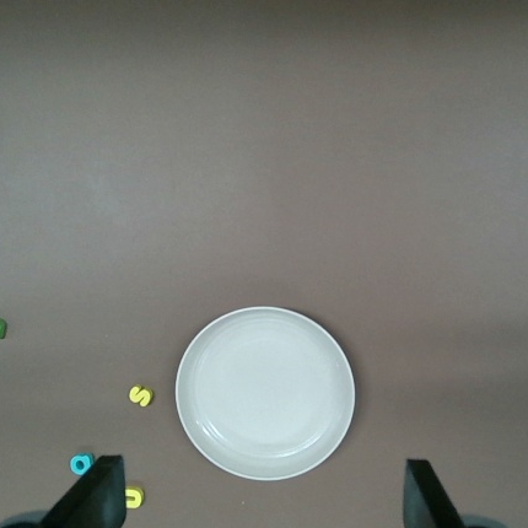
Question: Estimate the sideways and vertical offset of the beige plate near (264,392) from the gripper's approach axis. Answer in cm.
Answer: Move 2.6 centimeters left and 9.3 centimeters down.

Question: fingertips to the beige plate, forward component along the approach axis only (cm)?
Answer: I'd say 37.1 centimeters.

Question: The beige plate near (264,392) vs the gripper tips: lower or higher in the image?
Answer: The beige plate near (264,392) is higher in the image.

